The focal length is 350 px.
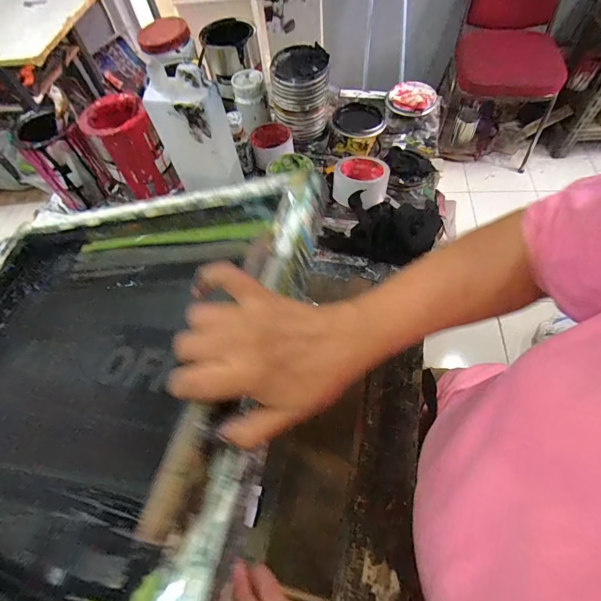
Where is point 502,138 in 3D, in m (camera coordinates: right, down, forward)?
(1.056, -0.843, 1.821)

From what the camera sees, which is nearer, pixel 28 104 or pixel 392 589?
pixel 392 589

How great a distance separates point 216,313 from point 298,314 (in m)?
0.061

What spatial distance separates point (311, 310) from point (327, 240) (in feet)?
1.145

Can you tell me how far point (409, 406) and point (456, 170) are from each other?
1561 mm

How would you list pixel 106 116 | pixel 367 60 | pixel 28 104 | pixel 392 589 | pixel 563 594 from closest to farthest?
pixel 563 594
pixel 392 589
pixel 106 116
pixel 28 104
pixel 367 60

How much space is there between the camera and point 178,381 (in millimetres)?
238

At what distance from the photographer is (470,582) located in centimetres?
25.5

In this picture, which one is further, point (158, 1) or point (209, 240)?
point (158, 1)

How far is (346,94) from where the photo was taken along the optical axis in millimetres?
801

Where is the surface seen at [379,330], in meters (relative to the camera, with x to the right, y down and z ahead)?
(0.062, 0.023, 0.275)

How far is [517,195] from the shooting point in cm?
170.2

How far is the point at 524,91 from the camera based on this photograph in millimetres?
1642

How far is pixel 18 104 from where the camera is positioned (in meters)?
1.355

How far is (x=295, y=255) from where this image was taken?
333mm

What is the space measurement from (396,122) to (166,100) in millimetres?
470

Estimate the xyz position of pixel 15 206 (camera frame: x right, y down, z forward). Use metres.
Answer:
(-1.689, -0.557, 2.071)

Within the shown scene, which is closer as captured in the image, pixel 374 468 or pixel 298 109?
pixel 374 468

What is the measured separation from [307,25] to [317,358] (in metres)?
0.658

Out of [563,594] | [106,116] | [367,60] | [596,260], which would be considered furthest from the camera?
[367,60]

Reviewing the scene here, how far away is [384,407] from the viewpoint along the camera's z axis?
0.463 m

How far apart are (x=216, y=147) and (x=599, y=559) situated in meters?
0.580

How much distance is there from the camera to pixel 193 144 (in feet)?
1.739
